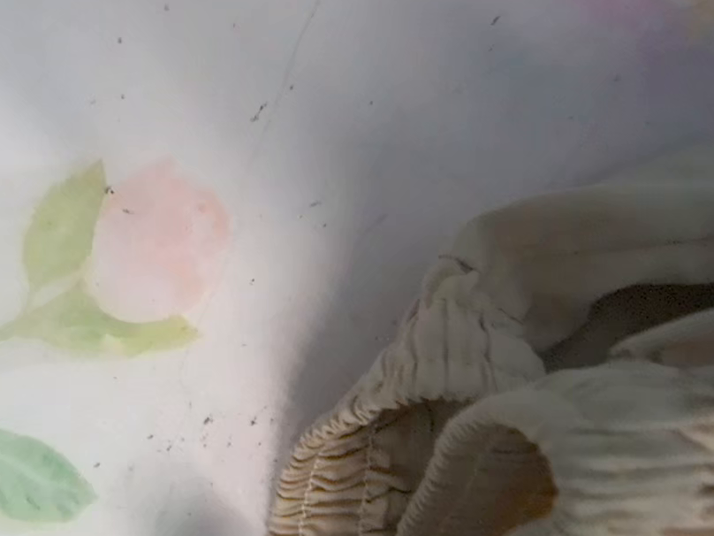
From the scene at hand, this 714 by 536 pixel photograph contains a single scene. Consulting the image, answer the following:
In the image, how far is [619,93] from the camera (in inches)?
8.42

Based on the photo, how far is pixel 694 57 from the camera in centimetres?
22.0

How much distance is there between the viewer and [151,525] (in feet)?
0.572

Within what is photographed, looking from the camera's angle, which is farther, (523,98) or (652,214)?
(523,98)

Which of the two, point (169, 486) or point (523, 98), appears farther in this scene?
point (523, 98)

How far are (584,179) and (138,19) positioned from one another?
145 millimetres

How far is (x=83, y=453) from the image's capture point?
6.59 inches

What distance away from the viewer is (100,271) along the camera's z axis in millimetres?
167

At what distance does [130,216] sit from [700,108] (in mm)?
179

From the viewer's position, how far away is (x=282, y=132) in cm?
18.3

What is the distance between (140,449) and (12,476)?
0.041 meters

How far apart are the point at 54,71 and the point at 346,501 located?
0.149m

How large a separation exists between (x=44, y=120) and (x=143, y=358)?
0.074m

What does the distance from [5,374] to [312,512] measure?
0.331 feet

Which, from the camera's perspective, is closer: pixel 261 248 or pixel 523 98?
pixel 261 248

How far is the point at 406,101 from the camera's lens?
0.636ft

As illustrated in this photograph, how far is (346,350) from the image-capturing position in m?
0.191

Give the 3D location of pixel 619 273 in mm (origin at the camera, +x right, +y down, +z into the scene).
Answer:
(66, 2, 184)

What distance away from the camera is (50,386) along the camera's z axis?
16.4cm

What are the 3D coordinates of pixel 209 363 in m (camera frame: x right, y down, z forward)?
(-0.046, 0.028, 0.178)

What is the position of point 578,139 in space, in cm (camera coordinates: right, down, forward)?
(6.3, -3.6, 21.1)
